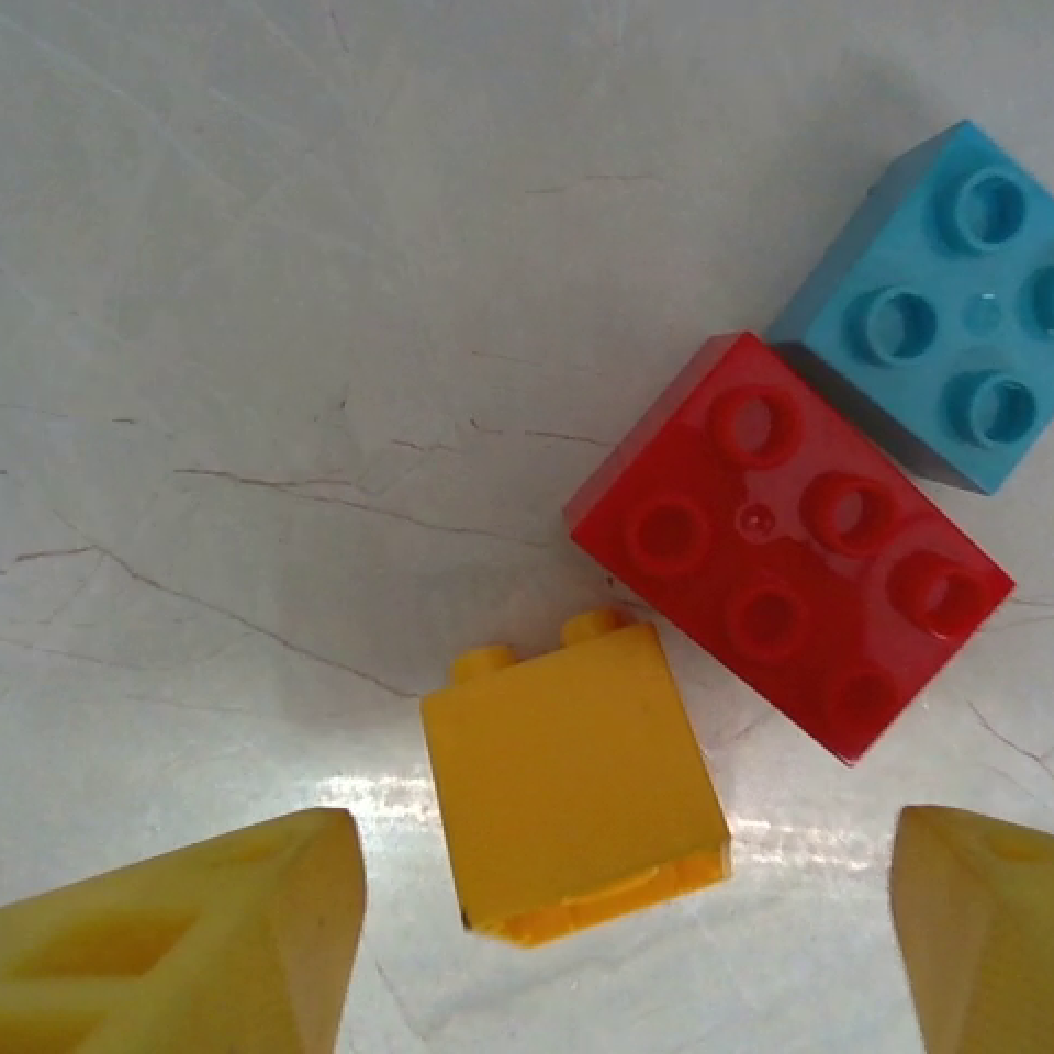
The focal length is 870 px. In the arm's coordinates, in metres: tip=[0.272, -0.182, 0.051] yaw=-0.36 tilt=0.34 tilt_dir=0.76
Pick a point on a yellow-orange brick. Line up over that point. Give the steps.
Yellow-orange brick: pixel (576, 804)
Where the gripper would land: (620, 840)
Gap right in the picture ~ -0.004 m
Gap up in the picture ~ 0.003 m
Picture right, in the arm's axes = (cos(yaw), sin(yaw)) = (cos(-0.36), sin(-0.36)) = (0.936, -0.352)
Picture up, in the arm's axes = (-sin(yaw), cos(yaw)) = (0.352, 0.936)
Move = gap right * picture right + gap up * picture up = -0.004 * (0.936, -0.352) + 0.003 * (0.352, 0.936) = (-0.003, 0.004) m
New position = tip + move = (0.272, -0.182) + (-0.003, 0.004) = (0.269, -0.178) m
Length of the move = sqrt((-0.003)**2 + 0.004**2) = 0.005 m
Lined up before the move (within 0.02 m)? 0.005 < 0.02, so yes
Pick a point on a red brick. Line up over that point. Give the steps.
Red brick: pixel (789, 545)
Where the gripper would land: (620, 840)
Gap right in the picture ~ 0.022 m
Gap up in the picture ~ 0.032 m
Picture right, in the arm's axes = (cos(yaw), sin(yaw)) = (cos(-0.36), sin(-0.36)) = (0.936, -0.352)
Picture up, in the arm's axes = (-sin(yaw), cos(yaw)) = (0.352, 0.936)
Move = gap right * picture right + gap up * picture up = 0.022 * (0.936, -0.352) + 0.032 * (0.352, 0.936) = (0.032, 0.022) m
New position = tip + move = (0.272, -0.182) + (0.032, 0.022) = (0.304, -0.160) m
Length of the move = sqrt(0.032**2 + 0.022**2) = 0.039 m
Lined up before the move (within 0.02 m)? 0.039 >= 0.02, so no
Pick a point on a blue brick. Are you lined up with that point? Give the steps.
Blue brick: pixel (965, 304)
Where the gripper would land: (620, 840)
Gap right in the picture ~ 0.043 m
Gap up in the picture ~ 0.060 m
Picture right, in the arm's axes = (cos(yaw), sin(yaw)) = (cos(-0.36), sin(-0.36)) = (0.936, -0.352)
Picture up, in the arm's axes = (-sin(yaw), cos(yaw)) = (0.352, 0.936)
Move = gap right * picture right + gap up * picture up = 0.043 * (0.936, -0.352) + 0.060 * (0.352, 0.936) = (0.061, 0.041) m
New position = tip + move = (0.272, -0.182) + (0.061, 0.041) = (0.333, -0.141) m
Length of the move = sqrt(0.061**2 + 0.041**2) = 0.073 m
Lined up (within 0.02 m)? 0.073 >= 0.02, so no
